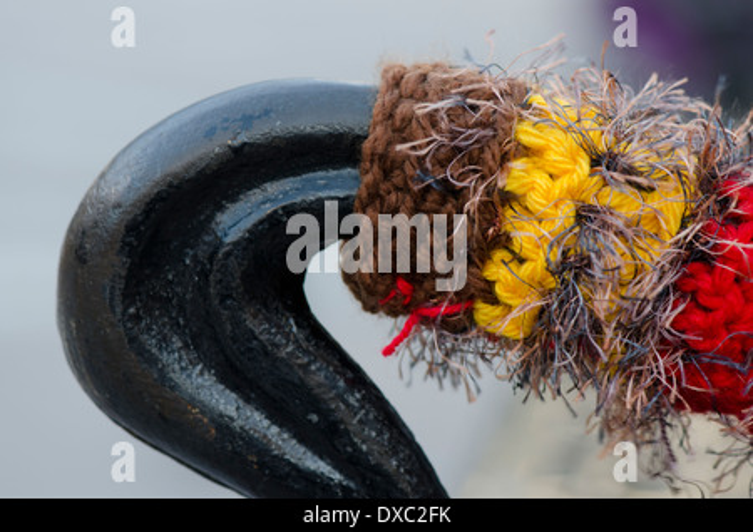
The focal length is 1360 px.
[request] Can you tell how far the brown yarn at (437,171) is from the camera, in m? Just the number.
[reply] 0.326
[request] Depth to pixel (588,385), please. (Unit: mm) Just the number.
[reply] 336
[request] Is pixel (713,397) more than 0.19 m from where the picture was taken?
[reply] yes
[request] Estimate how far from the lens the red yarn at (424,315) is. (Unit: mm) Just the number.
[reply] 338
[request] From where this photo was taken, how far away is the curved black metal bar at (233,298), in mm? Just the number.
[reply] 341
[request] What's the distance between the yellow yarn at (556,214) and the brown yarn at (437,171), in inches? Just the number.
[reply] 1.2
